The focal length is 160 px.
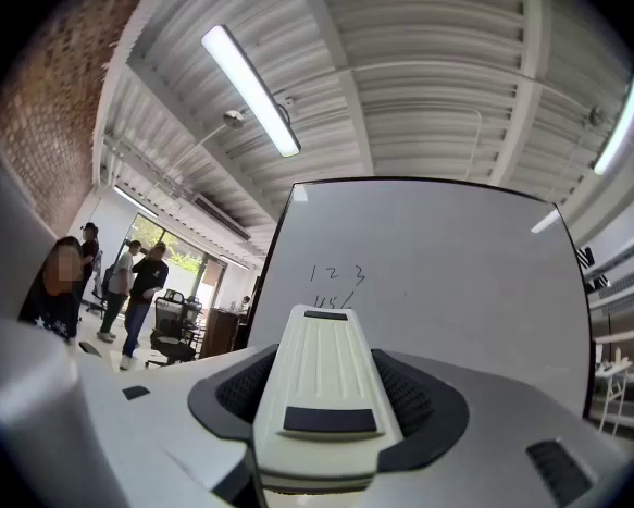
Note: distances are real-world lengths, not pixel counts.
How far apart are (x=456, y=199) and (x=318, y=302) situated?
0.515 m

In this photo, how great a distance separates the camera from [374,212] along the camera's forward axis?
46.3 cm

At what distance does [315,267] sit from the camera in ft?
1.445

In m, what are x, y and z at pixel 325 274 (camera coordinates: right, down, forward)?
(0.022, 0.054, 0.421)

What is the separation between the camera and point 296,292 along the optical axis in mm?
424

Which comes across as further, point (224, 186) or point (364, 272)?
point (224, 186)

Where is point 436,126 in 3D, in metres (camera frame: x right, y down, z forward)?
(1.102, -1.222, 1.108)

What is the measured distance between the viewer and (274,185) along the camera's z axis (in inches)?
92.89

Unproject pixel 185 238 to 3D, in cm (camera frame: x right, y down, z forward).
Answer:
(-384.7, -47.6, 413.1)

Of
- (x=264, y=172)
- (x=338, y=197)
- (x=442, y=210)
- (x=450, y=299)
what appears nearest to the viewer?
(x=450, y=299)

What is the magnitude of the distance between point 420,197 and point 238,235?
3.639m

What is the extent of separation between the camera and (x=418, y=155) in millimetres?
1441

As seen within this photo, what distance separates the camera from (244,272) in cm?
504.2

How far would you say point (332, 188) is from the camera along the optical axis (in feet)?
1.847

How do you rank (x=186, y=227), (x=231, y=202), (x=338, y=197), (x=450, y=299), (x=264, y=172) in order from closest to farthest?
(x=450, y=299) < (x=338, y=197) < (x=264, y=172) < (x=231, y=202) < (x=186, y=227)

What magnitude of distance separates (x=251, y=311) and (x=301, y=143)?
185.9 centimetres

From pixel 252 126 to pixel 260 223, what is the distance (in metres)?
2.112

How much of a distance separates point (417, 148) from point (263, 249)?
4.386 meters

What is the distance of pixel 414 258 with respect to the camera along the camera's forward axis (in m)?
0.366

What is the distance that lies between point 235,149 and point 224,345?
288.6 cm

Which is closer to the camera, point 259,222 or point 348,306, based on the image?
point 348,306

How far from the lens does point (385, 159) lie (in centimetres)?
161.5
